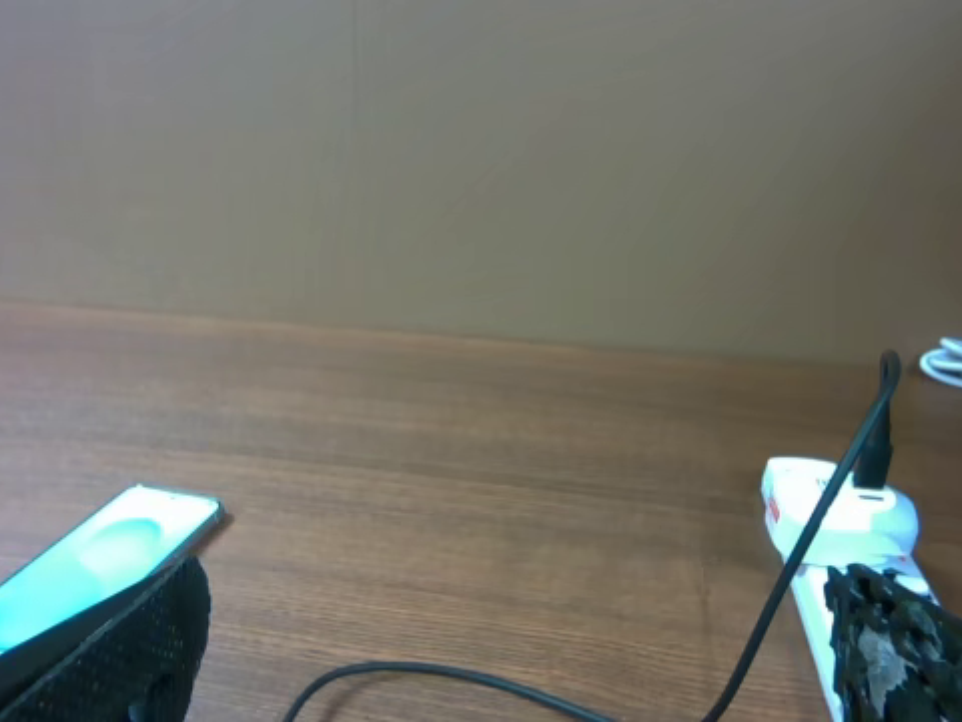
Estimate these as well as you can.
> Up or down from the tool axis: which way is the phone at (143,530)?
Go down.
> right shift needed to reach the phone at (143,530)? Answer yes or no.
No
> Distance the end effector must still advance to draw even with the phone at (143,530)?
216 mm more.
